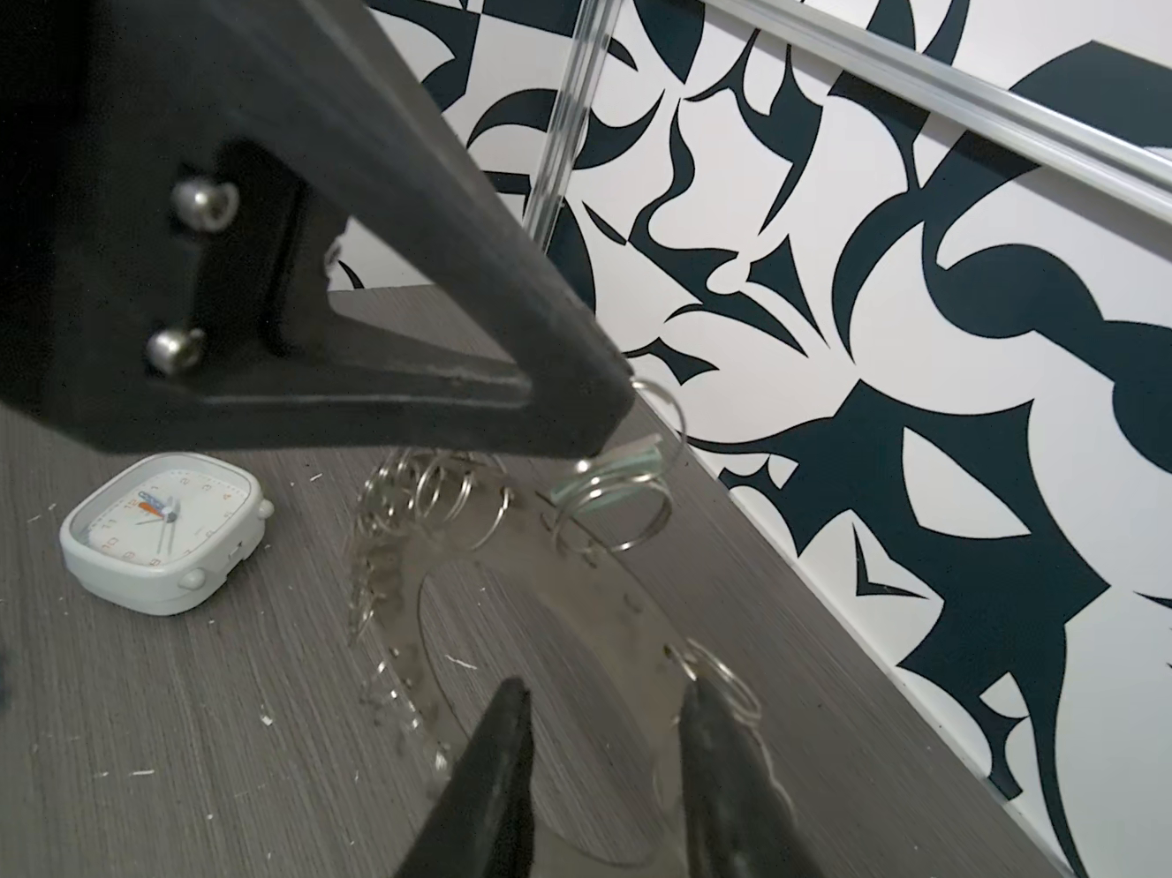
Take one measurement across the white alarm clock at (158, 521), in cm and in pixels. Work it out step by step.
Actual size ≈ 10.1 cm
Edge pixels: (114, 477), (221, 583)
Apparent size = √((221 − 114)² + (583 − 477)²) = 151 px
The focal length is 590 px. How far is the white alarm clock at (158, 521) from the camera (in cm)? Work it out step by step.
Distance = focal length × actual size / apparent size = 590 × 10.1 / 151 = 39.5 cm
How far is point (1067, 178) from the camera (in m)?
0.427
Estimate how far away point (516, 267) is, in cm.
8.5
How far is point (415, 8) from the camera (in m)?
0.619
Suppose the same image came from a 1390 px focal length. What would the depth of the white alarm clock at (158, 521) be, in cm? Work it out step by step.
Distance = focal length × actual size / apparent size = 1390 × 10.1 / 151 = 93.0 cm
